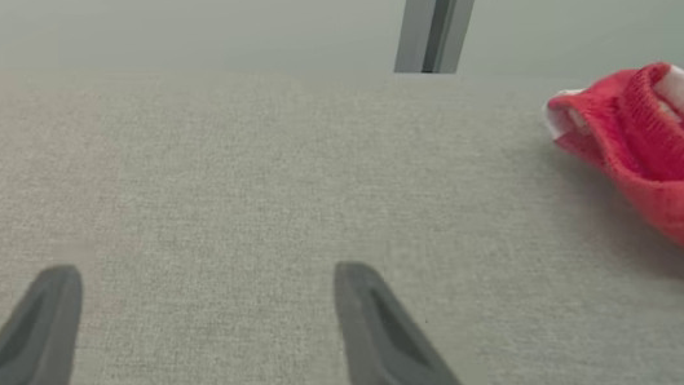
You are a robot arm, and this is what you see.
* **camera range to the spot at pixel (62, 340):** 0.083m
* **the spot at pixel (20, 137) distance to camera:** 0.313m
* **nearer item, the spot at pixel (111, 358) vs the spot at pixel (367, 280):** the spot at pixel (367, 280)
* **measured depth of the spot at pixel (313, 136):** 0.332m
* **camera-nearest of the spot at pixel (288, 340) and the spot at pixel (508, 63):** the spot at pixel (288, 340)
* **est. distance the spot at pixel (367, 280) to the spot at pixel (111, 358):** 0.131m
